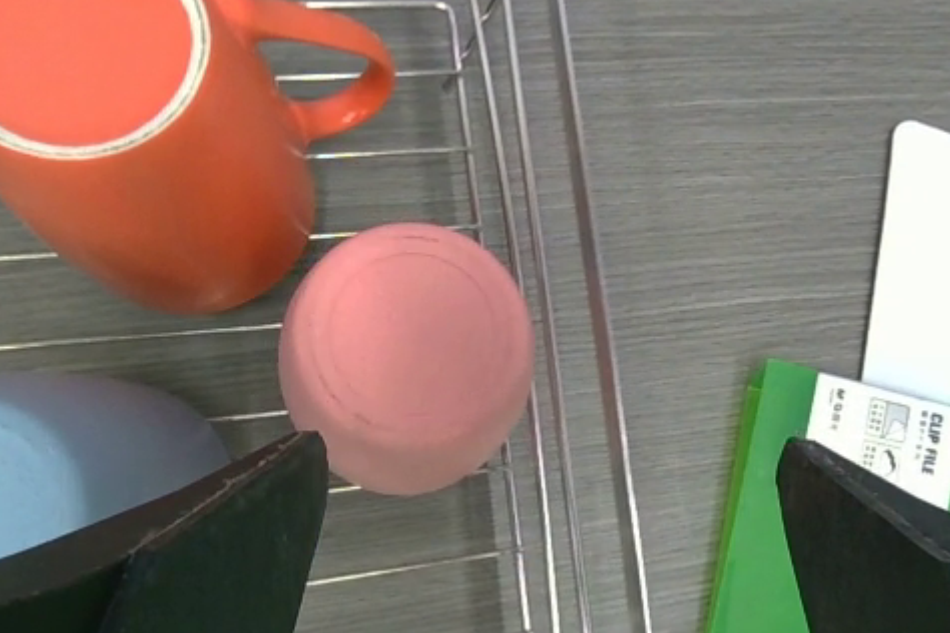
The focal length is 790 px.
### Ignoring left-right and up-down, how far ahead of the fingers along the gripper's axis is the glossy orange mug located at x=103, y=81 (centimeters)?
7.2 centimetres

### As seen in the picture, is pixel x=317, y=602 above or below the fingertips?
below

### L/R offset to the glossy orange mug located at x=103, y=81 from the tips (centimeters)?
9.7 centimetres to the left

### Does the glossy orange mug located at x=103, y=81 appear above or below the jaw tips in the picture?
above

